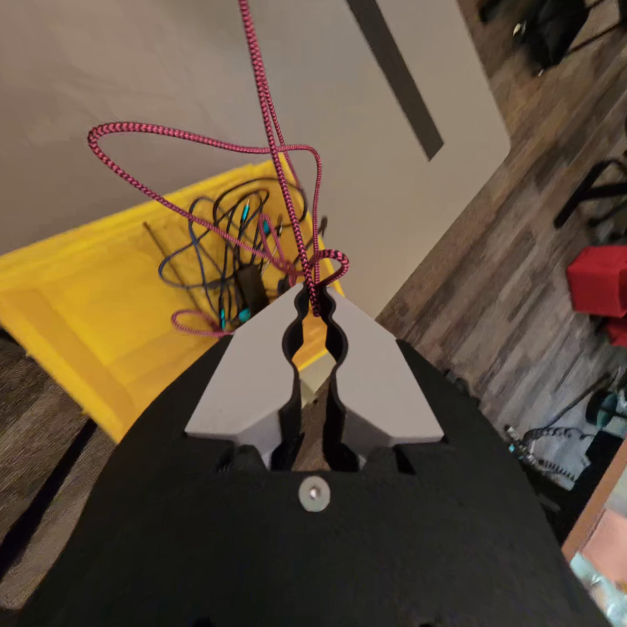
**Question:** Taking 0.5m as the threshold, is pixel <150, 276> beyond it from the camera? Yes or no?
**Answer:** No.

